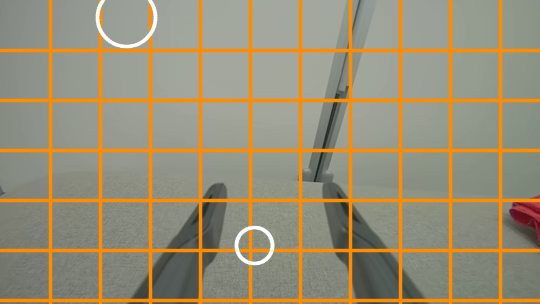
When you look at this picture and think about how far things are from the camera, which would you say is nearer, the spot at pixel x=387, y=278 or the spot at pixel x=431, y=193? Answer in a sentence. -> Of the spot at pixel x=387, y=278 and the spot at pixel x=431, y=193, the one in front from the camera's view is the spot at pixel x=387, y=278.
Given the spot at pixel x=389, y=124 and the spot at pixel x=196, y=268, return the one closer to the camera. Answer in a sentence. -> Checking the spot at pixel x=389, y=124 against the spot at pixel x=196, y=268, the one with less depth is the spot at pixel x=196, y=268.
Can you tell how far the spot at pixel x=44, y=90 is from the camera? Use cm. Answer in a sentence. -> As far as I can tell, the spot at pixel x=44, y=90 is 64.1 cm from the camera.
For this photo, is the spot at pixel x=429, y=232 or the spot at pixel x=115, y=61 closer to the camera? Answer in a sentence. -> Of the spot at pixel x=115, y=61 and the spot at pixel x=429, y=232, the one nearer the lens is the spot at pixel x=429, y=232.
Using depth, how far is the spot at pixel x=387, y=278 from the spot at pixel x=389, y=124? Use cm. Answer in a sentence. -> A string stretched from the spot at pixel x=387, y=278 to the spot at pixel x=389, y=124 would measure 75.3 cm.
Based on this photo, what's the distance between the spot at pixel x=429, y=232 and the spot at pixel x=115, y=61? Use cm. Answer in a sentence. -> The distance of the spot at pixel x=429, y=232 from the spot at pixel x=115, y=61 is about 76.0 cm.
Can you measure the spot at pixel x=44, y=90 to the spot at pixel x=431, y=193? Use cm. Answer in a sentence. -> Going straight from the spot at pixel x=44, y=90 to the spot at pixel x=431, y=193 covers 96.4 cm.
